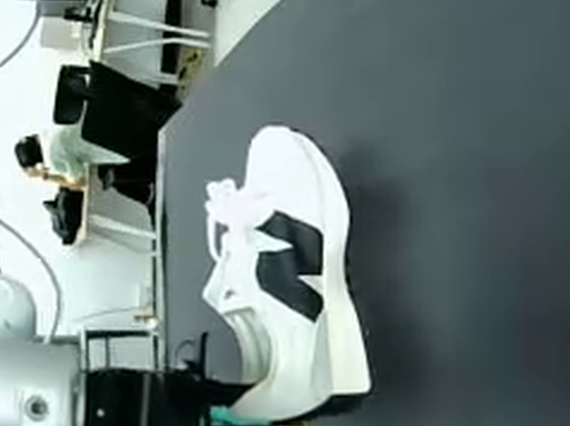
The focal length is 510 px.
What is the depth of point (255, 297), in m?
0.422
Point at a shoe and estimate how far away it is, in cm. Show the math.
Location: (276, 288)
Edge pixels: (207, 283), (342, 264)
Span in the image = √((342 − 207)² + (283 − 264)²) = 136 px
Physical span ≈ 12.3 cm
Distance from the camera = focal length × physical span ÷ span in the image = 510 × 12.3 ÷ 136 = 46.1 cm
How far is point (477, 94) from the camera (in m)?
0.432
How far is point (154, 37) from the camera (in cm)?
356.1
